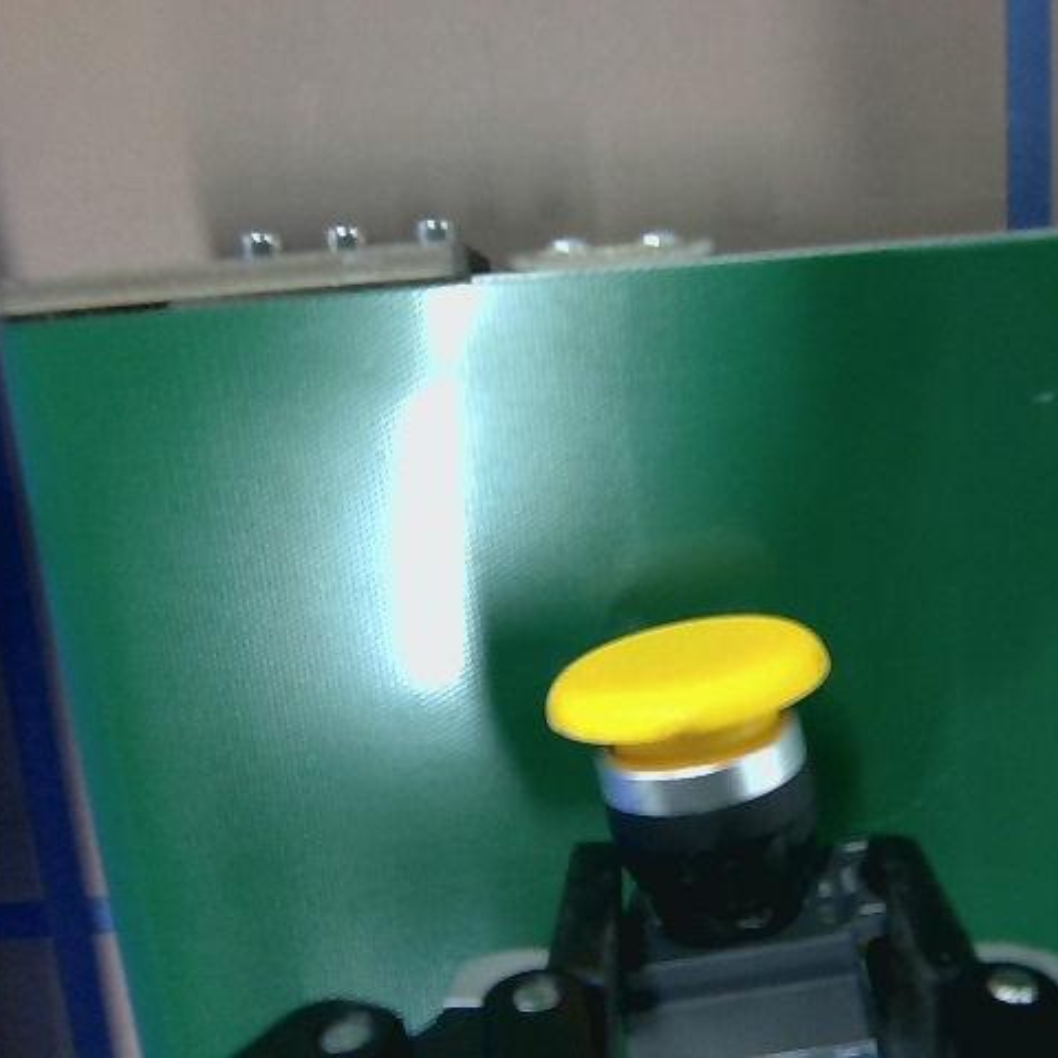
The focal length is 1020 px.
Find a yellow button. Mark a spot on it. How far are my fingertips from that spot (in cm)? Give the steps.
Where the fingertips would meet: pixel (759, 899), depth ≈ 16.0 cm
Yellow button: pixel (691, 693), depth ≈ 14.2 cm
Forward = object depth − fingertip depth = 14.2 − 16.0 = -1.8 cm
Right of the fingertips ≈ -1.1 cm
Down from the fingertips ≈ -3.5 cm
Distance = √(forward² + right² + down²) = √((-1.8)² + (-1.1)² + (-3.5)²) = 4.1 cm
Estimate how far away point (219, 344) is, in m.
0.160
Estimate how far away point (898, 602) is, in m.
0.170
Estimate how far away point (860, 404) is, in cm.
16.4
